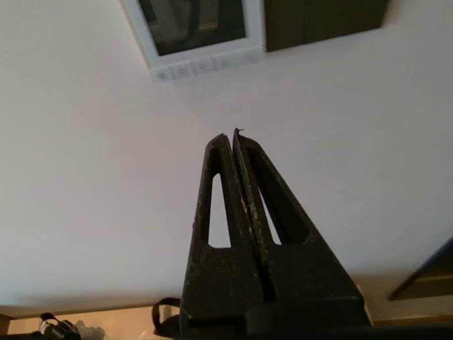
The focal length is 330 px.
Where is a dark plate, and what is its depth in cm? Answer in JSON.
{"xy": [322, 5], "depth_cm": 23.9}
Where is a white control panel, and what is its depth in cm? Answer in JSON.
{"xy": [193, 21], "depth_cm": 24.2}
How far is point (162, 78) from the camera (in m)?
0.28
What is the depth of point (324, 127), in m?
0.33
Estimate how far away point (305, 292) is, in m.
0.07
